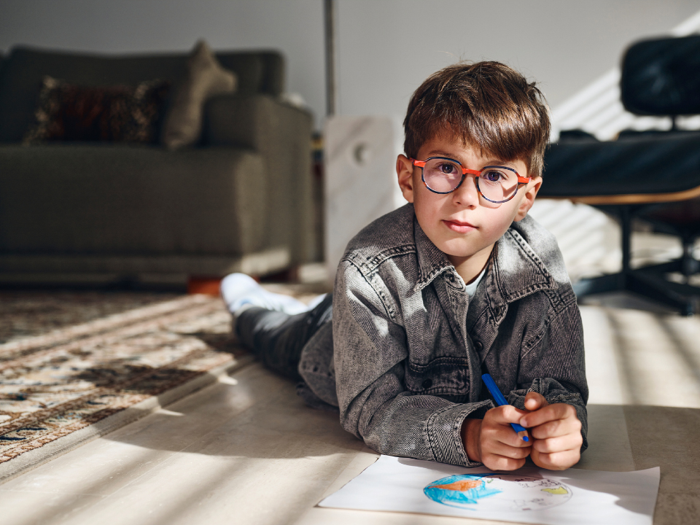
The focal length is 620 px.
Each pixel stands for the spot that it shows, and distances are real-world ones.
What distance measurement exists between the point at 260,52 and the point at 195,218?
0.99m

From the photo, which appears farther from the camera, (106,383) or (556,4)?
(556,4)

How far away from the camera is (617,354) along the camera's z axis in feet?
3.92

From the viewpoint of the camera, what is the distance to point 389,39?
2988 millimetres

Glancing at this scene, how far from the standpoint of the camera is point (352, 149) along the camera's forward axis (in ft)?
6.82

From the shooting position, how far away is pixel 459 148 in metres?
0.68

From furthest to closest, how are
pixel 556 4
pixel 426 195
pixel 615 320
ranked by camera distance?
1. pixel 556 4
2. pixel 615 320
3. pixel 426 195

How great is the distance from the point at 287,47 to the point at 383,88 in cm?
55

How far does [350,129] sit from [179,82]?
62 centimetres

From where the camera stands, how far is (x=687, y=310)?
153 cm

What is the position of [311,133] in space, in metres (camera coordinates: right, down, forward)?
(-0.15, -0.52, 2.49)

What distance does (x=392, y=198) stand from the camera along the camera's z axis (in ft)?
6.85

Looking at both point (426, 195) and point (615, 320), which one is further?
point (615, 320)

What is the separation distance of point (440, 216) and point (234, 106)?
4.81ft

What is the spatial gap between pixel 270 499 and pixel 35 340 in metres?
0.96

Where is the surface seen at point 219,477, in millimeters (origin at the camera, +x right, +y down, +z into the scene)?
(-134, 222, 641)

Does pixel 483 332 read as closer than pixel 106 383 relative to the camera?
Yes

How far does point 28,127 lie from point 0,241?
54 cm

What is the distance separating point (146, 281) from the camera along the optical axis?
2.42 meters

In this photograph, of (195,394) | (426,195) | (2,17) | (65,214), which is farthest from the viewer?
(2,17)

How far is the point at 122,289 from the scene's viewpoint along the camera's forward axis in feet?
7.11

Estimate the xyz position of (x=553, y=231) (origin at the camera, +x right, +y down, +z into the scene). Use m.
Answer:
(0.94, -0.14, 2.86)

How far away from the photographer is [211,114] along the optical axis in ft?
6.68
